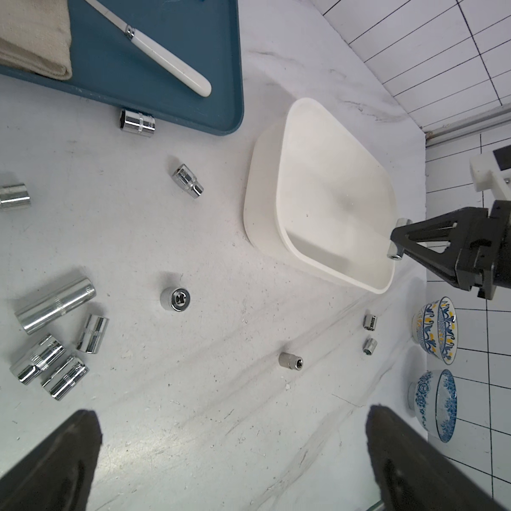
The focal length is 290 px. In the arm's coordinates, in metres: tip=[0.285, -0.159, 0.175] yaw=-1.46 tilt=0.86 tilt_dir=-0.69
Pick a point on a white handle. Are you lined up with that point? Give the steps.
White handle: at (163, 57)
Going straight down, the gripper lands at: (91, 345)
Error right in the image: about 0.050 m
Error up in the image: about 0.227 m
Image right, in the arm's axes = (cos(yaw), sin(yaw)) = (cos(-1.46), sin(-1.46)) = (0.111, -0.994)
Image up, in the arm's axes = (-sin(yaw), cos(yaw)) = (0.994, 0.111)
Move = error right * image right + error up * image up = 0.050 * (0.111, -0.994) + 0.227 * (0.994, 0.111) = (0.231, -0.025) m
New position = tip + move = (0.285, -0.159) + (0.231, -0.025) = (0.516, -0.184) m
Length of the move = sqrt(0.231^2 + (-0.025)^2) = 0.232 m
Lined up (within 0.02 m)? 0.232 >= 0.02, so no
